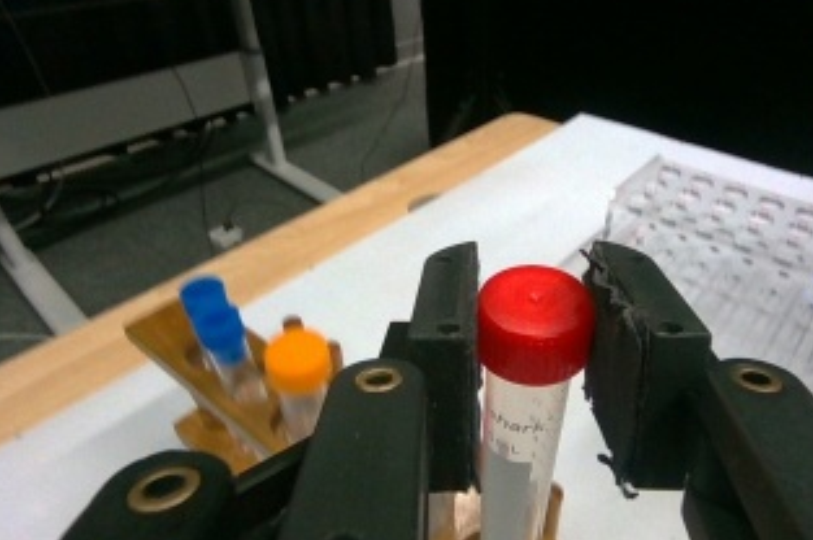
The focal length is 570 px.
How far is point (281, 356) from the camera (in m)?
0.184
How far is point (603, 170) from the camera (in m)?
0.567
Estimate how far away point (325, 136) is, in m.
2.116
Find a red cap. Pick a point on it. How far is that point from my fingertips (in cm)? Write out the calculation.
Where the fingertips would meet: pixel (528, 310), depth ≈ 11.4 cm
Red cap: pixel (536, 312), depth ≈ 8.7 cm
Forward = object depth - fingertip depth = 8.7 - 11.4 = -2.7 cm
Right of the fingertips ≈ -0.1 cm
Down from the fingertips ≈ -0.1 cm
Straight-line distance = √(forward² + right² + down²) = √((-2.7)² + (-0.1)² + (-0.1)²) = 2.7 cm
